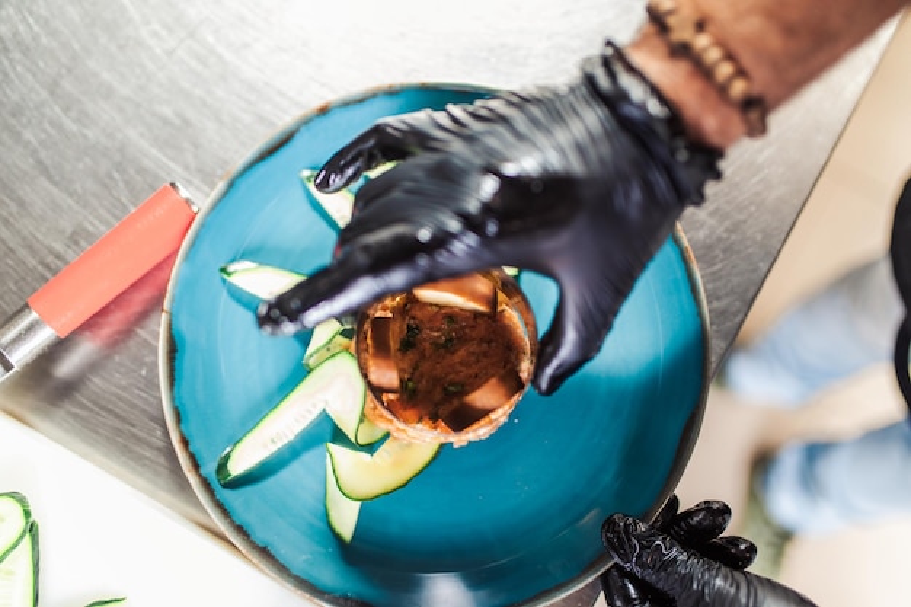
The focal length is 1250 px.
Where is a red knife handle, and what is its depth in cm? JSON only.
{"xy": [115, 261], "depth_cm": 67.2}
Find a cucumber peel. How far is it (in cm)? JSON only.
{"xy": [291, 417], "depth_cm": 63.2}
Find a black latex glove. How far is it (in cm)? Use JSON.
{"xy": [512, 201], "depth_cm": 48.1}
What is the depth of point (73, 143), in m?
0.702
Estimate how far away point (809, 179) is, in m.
0.725
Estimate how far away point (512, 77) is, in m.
0.714
